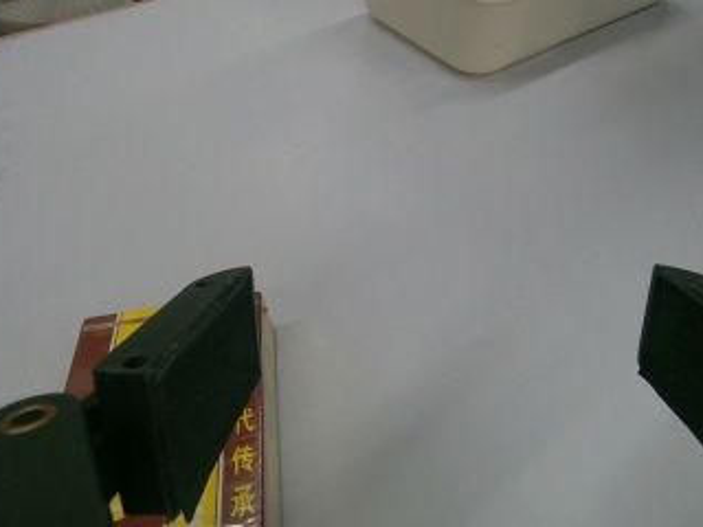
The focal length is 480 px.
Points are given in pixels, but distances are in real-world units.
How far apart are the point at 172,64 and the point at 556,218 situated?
0.861 feet

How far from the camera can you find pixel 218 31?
348mm

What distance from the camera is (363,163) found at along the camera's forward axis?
0.803 feet

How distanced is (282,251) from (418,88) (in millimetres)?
142

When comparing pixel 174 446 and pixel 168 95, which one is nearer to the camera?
pixel 174 446

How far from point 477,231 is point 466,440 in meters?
0.093

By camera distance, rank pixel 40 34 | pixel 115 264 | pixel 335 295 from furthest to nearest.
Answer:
pixel 40 34 → pixel 115 264 → pixel 335 295

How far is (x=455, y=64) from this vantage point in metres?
0.286

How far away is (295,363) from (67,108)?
229mm

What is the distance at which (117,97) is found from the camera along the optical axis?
0.301 m

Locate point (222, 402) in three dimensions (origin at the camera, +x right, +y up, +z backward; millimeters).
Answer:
(-22, -24, -84)

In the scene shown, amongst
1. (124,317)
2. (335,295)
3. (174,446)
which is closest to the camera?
(174,446)

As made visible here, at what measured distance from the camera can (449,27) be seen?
10.66 inches

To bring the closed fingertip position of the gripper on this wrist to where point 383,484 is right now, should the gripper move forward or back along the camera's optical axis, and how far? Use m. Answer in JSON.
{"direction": "forward", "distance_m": 0.034}

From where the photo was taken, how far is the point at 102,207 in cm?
23.9

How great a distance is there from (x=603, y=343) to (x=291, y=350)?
0.116 m

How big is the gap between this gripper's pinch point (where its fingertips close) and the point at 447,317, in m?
0.073

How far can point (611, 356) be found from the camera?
0.164 meters

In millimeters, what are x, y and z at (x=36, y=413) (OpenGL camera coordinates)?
(-42, -20, -67)

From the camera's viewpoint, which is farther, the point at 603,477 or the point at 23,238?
the point at 23,238

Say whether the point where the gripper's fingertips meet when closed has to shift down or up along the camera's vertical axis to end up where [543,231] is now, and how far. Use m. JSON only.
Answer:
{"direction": "up", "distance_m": 0.022}

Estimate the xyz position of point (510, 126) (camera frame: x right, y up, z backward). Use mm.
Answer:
(88, 76, -255)

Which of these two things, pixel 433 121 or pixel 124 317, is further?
pixel 433 121

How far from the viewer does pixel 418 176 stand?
0.771ft

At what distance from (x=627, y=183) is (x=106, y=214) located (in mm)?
250

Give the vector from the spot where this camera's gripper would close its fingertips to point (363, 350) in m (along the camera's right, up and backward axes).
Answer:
(-0.016, -0.024, -0.065)

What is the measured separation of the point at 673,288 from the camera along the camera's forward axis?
0.081 metres
